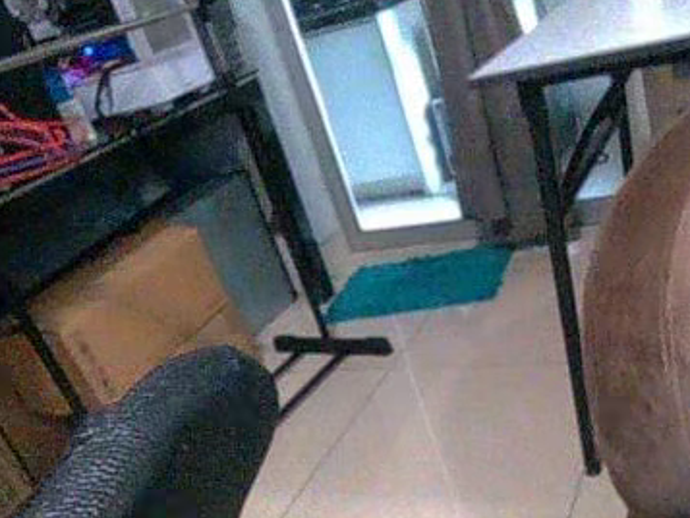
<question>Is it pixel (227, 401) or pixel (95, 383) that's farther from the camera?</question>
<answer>That's pixel (95, 383).</answer>
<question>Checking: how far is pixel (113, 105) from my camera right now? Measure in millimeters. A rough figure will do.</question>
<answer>I'd say 1877 mm.</answer>
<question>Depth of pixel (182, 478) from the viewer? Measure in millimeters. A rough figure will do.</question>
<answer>Estimated at 74 mm.</answer>
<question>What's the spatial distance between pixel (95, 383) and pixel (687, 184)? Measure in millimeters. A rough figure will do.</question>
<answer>About 1288 mm.</answer>
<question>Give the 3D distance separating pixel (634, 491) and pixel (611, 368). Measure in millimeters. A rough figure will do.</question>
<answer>Just about 117 mm.</answer>
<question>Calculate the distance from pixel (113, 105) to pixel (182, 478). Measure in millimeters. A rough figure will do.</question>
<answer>1903 mm or so.</answer>
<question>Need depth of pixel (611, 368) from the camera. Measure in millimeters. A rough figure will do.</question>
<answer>631 mm.</answer>
